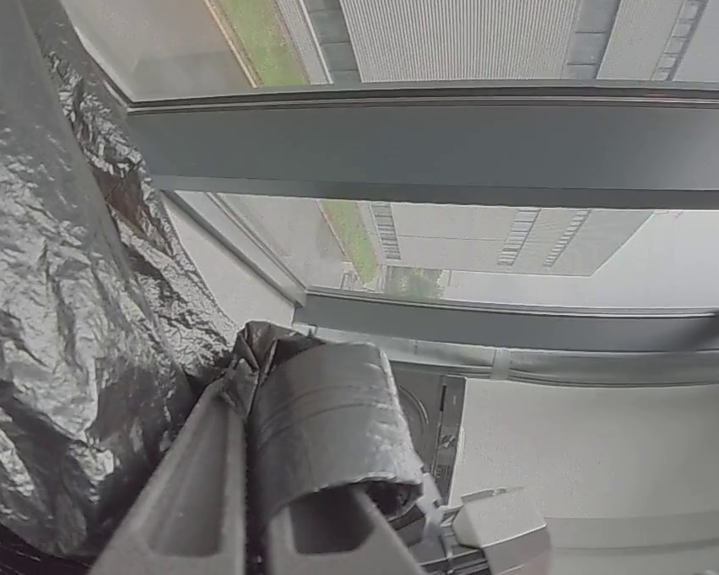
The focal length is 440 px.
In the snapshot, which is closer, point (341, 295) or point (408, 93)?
point (408, 93)

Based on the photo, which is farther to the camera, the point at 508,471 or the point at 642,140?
the point at 508,471

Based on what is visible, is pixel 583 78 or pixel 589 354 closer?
pixel 583 78

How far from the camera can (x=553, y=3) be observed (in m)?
0.470

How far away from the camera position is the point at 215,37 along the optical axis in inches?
21.95

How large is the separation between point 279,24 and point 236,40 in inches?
3.22

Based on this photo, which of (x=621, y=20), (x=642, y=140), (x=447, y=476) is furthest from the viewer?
(x=447, y=476)

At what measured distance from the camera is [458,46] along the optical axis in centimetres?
55.8

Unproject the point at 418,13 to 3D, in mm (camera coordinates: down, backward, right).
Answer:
(-343, -501, 92)

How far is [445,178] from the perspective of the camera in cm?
62.2

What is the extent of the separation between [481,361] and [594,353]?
56.3 cm

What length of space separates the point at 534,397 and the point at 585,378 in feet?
0.862

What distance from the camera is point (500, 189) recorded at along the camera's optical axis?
0.618 metres

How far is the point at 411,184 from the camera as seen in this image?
2.069ft

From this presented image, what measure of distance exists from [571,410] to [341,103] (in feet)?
6.868

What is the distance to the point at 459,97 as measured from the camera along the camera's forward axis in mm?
647

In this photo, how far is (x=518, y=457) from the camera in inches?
85.86

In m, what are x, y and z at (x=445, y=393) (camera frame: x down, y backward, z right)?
(0.488, -2.095, 0.397)

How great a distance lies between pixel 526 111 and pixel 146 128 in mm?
669

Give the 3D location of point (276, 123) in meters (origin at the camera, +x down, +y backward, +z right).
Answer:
(-0.267, -0.684, -0.132)

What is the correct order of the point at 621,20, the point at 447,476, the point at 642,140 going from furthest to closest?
1. the point at 447,476
2. the point at 642,140
3. the point at 621,20

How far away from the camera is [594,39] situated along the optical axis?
20.49 inches

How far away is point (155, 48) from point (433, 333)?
1764 millimetres
